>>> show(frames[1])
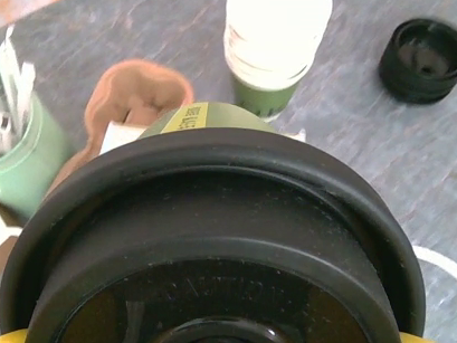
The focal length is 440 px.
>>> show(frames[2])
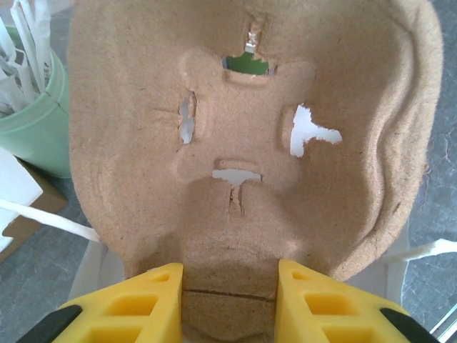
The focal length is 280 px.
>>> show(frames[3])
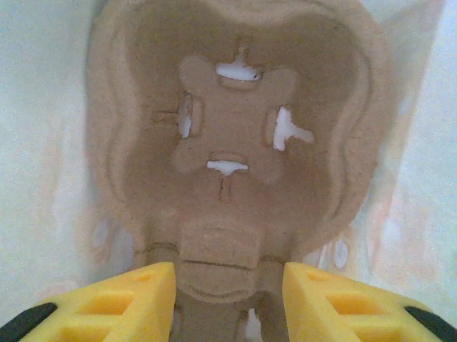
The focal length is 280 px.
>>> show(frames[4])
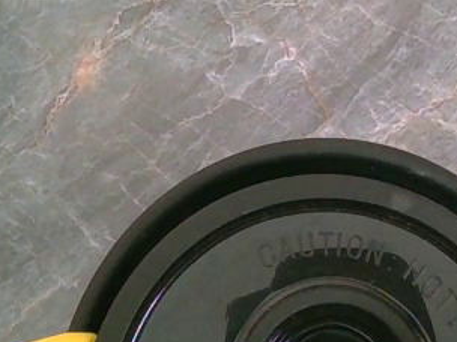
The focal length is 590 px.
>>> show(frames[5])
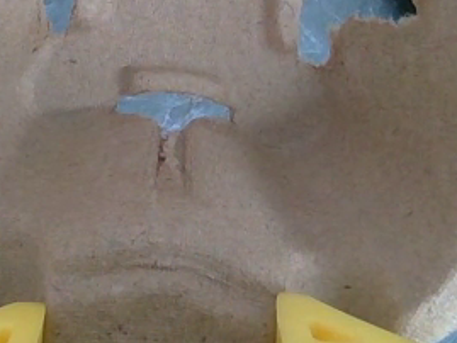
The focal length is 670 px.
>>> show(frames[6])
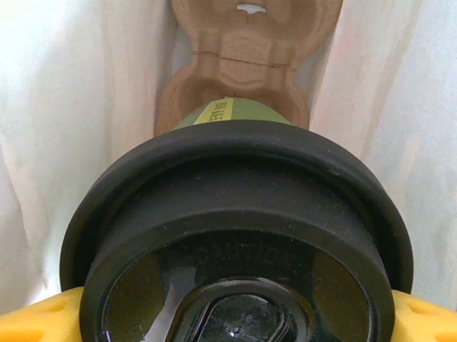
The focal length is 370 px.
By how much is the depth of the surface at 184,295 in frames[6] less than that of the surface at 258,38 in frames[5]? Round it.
4 centimetres
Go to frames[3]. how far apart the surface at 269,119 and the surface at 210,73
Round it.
3 centimetres
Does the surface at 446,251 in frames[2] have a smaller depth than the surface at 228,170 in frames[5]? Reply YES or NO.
NO
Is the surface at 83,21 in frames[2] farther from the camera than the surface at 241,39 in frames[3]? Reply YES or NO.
NO
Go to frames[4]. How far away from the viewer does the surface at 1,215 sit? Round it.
24 centimetres
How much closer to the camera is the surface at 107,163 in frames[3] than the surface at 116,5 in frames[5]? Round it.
2 centimetres
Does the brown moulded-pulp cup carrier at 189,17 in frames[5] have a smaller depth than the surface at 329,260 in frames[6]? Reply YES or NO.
NO
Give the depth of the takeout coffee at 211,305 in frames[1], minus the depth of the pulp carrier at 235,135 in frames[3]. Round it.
-5 centimetres
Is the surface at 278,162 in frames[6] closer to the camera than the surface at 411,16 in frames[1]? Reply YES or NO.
YES
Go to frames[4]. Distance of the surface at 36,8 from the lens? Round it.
26 centimetres
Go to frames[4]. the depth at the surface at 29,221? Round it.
24 centimetres
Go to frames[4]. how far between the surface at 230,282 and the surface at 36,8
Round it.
21 centimetres
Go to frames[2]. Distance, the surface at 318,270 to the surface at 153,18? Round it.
10 centimetres
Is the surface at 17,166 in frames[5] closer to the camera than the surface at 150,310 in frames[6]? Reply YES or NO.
NO
